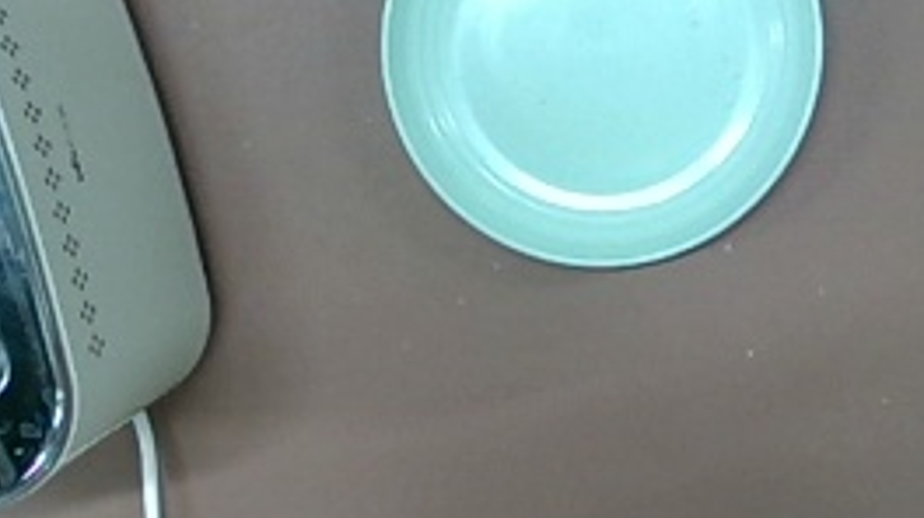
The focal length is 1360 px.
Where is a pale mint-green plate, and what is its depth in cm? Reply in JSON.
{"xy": [603, 22], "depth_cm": 62.4}
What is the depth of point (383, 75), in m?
0.622
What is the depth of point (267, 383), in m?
0.668
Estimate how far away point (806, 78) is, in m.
0.603
